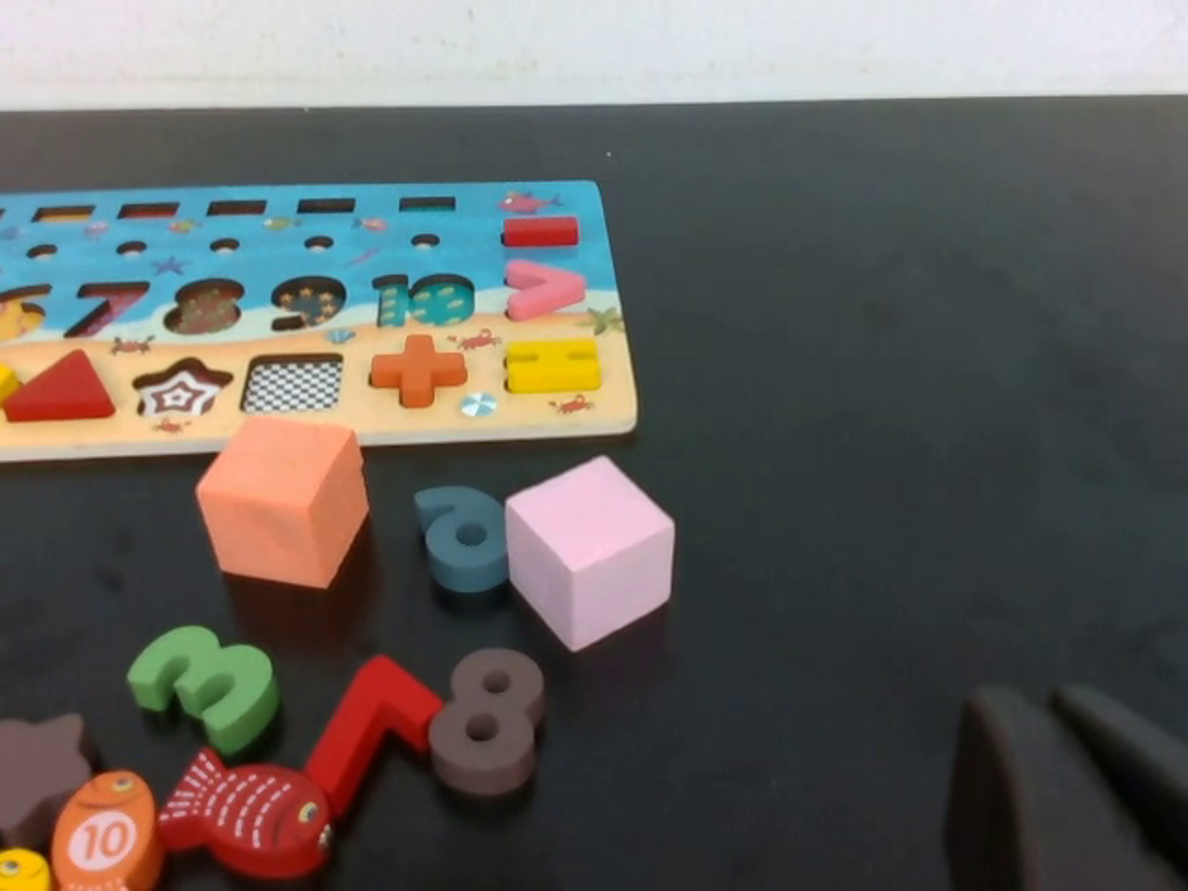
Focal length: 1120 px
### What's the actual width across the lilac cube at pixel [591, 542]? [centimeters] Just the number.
5

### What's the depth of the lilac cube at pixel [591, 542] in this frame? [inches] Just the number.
13

